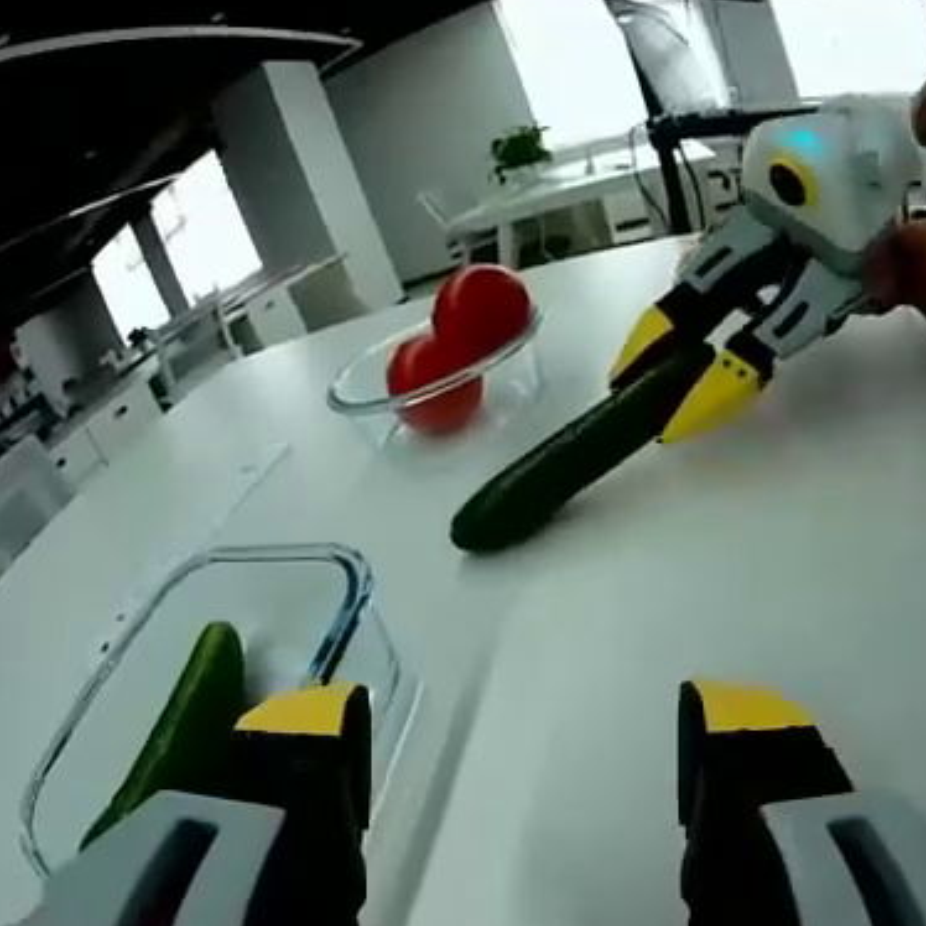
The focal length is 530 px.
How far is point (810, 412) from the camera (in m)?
0.26
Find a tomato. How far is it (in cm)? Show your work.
Location: (481, 305)
Edge pixels: (441, 336), (520, 279)
Apparent size = sqrt((520 - 441)^2 + (336 - 279)^2) = 97 px
Actual size ≈ 6.5 cm
Depth = focal length * actual size / apparent size = 530 * 6.5 / 97 = 35.5 cm
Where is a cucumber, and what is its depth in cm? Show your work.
Location: (508, 511)
Edge pixels: (567, 425), (604, 474)
Apparent size = sqrt((604 - 567)^2 + (474 - 425)^2) = 61 px
Actual size ≈ 3.1 cm
Depth = focal length * actual size / apparent size = 530 * 3.1 / 61 = 26.9 cm
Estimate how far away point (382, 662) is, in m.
0.21
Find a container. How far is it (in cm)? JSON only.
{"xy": [298, 602], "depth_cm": 27.0}
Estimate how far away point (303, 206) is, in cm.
350.4
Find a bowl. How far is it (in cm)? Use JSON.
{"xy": [501, 387], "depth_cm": 41.8}
